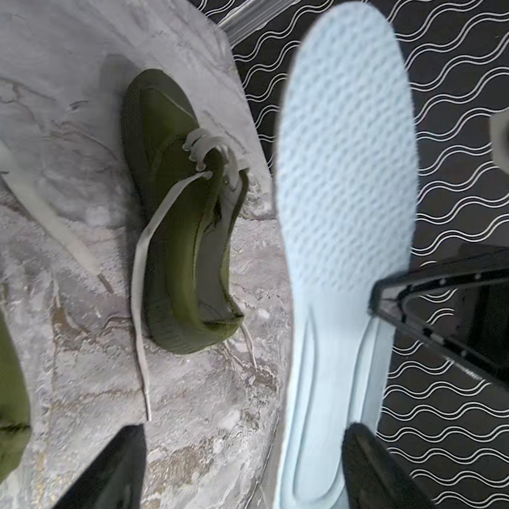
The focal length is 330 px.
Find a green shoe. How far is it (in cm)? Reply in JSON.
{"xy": [192, 200], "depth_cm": 27.0}
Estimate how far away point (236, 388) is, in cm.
36.6
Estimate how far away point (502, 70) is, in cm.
51.2
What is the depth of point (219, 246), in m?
0.305
